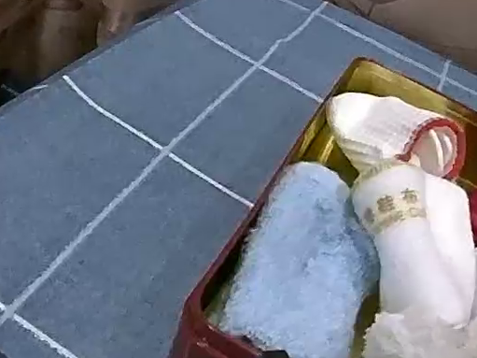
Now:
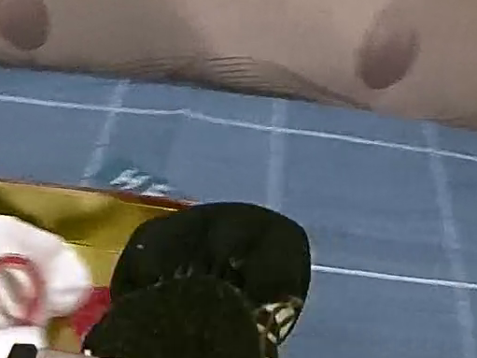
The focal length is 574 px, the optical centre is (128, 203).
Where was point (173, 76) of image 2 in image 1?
out of view
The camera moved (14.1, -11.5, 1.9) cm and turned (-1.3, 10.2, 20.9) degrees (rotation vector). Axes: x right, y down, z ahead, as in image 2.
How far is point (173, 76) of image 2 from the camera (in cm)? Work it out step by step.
In image 1: out of view, so can't triangulate
Estimated depth ≈ 44.3 cm
